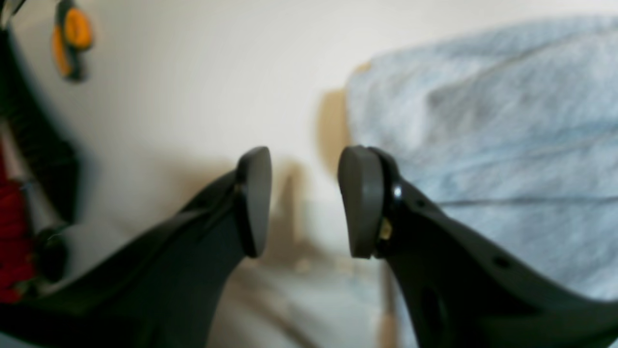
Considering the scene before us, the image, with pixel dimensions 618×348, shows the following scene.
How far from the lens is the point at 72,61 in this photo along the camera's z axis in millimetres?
291

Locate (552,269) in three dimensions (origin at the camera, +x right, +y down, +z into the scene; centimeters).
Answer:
(12.5, 4.9, 13.5)

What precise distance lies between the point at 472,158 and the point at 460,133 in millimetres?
16

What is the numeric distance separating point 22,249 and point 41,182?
24.8 centimetres

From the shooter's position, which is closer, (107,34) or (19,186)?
(107,34)

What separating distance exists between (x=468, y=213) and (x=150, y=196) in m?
0.301

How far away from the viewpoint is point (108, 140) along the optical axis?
1.000 ft

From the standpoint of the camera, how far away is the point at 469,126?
0.146 meters

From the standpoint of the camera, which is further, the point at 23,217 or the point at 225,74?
the point at 23,217

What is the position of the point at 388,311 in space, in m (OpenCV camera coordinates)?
(0.052, 0.094, 0.183)

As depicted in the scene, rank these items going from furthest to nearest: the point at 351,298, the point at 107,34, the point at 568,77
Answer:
1. the point at 107,34
2. the point at 351,298
3. the point at 568,77

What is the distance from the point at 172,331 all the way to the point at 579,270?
0.182m

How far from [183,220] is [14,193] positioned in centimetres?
60.6

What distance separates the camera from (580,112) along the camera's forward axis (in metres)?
0.123

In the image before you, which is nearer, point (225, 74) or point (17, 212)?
point (225, 74)

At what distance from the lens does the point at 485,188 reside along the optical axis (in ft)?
0.481

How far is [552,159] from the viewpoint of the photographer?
0.131 m

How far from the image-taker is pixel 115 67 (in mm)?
278

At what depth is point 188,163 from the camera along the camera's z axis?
9.87 inches

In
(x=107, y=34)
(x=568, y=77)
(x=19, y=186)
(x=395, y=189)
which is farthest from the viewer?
(x=19, y=186)

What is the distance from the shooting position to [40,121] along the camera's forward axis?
1.069 feet

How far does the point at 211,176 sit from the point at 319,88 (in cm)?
13.0

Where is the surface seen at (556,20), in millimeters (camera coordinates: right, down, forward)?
(114, -73, 121)
